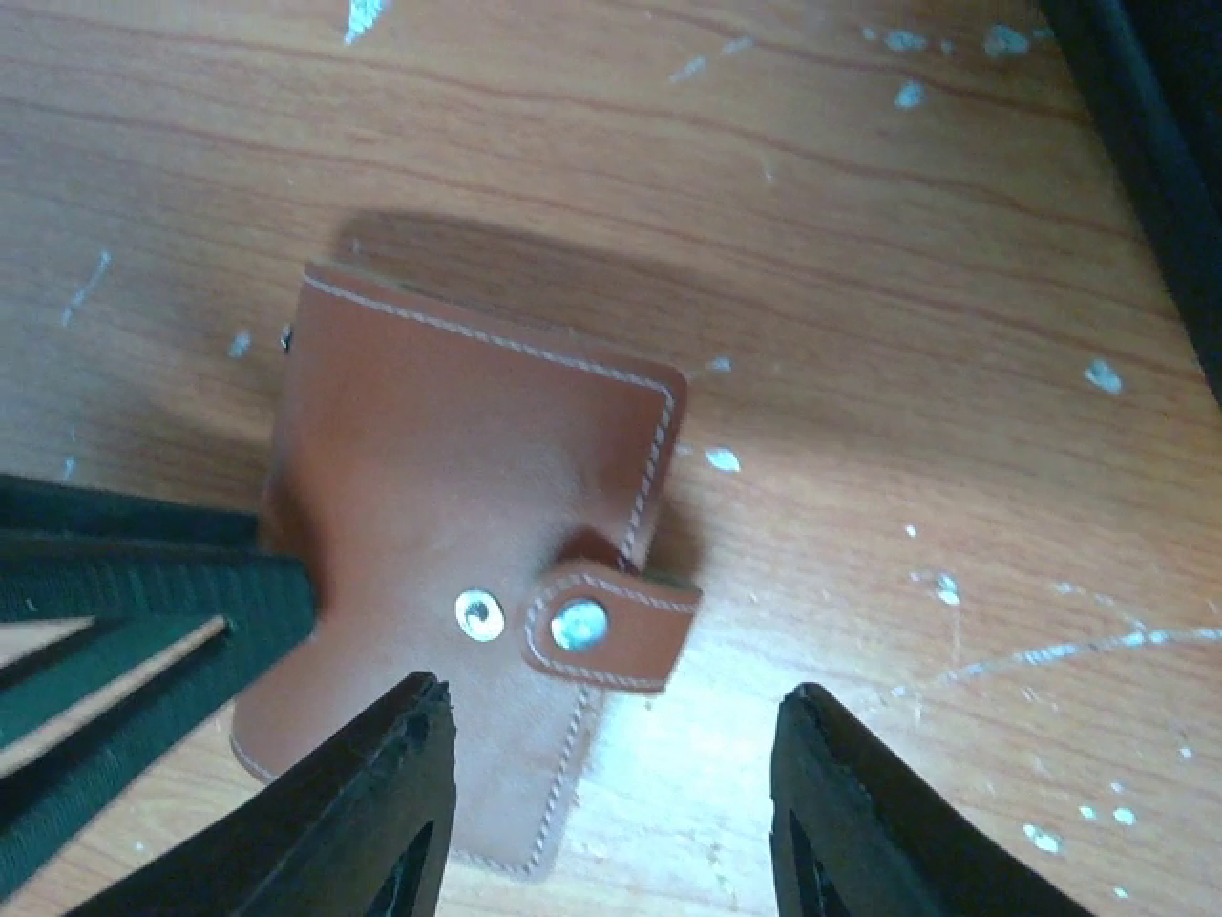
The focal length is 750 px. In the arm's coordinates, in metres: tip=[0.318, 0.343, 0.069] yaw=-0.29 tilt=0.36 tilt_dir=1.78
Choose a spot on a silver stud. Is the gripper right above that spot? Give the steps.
Silver stud: pixel (579, 629)
Spot straight below the gripper: (655, 616)
Error right in the image ≈ -0.012 m
Error up in the image ≈ -0.002 m
Image right, in the arm's axes = (cos(yaw), sin(yaw)) = (cos(-0.29), sin(-0.29)) = (0.958, -0.286)
Image up, in the arm's axes = (-sin(yaw), cos(yaw)) = (0.286, 0.958)
Move = error right · image right + error up · image up = -0.012 · (0.958, -0.286) + (-0.002) · (0.286, 0.958) = (-0.012, 0.002) m
New position = tip + move = (0.318, 0.343) + (-0.012, 0.002) = (0.306, 0.345) m
Length of the move = √((-0.012)² + 0.002²) = 0.012 m
Lined up (within 0.02 m)? 0.012 < 0.02, so yes
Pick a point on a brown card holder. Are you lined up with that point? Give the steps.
Brown card holder: pixel (464, 486)
Spot straight below the gripper: (655, 616)
Error right in the image ≈ -0.033 m
Error up in the image ≈ 0.021 m
Image right, in the arm's axes = (cos(yaw), sin(yaw)) = (cos(-0.29), sin(-0.29)) = (0.958, -0.286)
Image up, in the arm's axes = (-sin(yaw), cos(yaw)) = (0.286, 0.958)
Move = error right · image right + error up · image up = -0.033 · (0.958, -0.286) + 0.021 · (0.286, 0.958) = (-0.026, 0.030) m
New position = tip + move = (0.318, 0.343) + (-0.026, 0.030) = (0.292, 0.373) m
Length of the move = √((-0.026)² + 0.030²) = 0.040 m
Lined up (within 0.02 m)? 0.040 ≥ 0.02, so no
